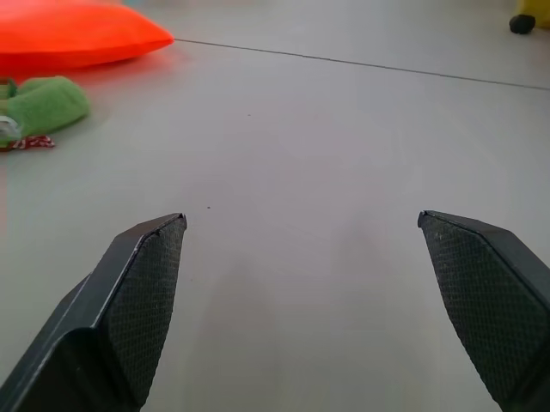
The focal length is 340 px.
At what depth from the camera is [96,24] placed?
0.230 m

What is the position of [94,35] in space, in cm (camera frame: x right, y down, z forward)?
(-12.0, -11.6, 22.7)

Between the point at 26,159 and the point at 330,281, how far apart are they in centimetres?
17.6

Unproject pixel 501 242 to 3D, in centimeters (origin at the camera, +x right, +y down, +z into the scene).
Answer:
(4.8, 0.8, 7.0)

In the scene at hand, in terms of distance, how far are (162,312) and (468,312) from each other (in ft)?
0.230

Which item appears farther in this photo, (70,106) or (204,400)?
(70,106)

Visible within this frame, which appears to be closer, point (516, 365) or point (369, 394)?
point (516, 365)

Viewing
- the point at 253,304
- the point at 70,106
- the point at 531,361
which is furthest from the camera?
the point at 70,106

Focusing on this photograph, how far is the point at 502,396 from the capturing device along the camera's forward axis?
0.065 metres

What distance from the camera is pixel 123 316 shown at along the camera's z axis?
0.201 ft

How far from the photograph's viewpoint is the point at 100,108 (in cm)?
22.7

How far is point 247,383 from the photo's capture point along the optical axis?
0.316ft

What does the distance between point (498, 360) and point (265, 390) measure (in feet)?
0.196

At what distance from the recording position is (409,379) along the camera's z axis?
3.42 inches

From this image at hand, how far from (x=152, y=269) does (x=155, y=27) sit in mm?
235

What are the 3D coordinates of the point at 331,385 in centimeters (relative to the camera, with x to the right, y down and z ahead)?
(1.7, 5.2, 9.7)

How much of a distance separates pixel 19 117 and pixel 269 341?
17.5cm

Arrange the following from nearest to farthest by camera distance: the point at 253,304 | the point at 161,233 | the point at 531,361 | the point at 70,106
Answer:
the point at 531,361, the point at 161,233, the point at 253,304, the point at 70,106

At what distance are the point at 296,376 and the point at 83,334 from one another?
6.6cm

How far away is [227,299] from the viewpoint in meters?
0.115

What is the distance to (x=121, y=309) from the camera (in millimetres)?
61

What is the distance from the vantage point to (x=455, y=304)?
0.082 meters

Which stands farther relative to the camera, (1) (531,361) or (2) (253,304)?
(2) (253,304)
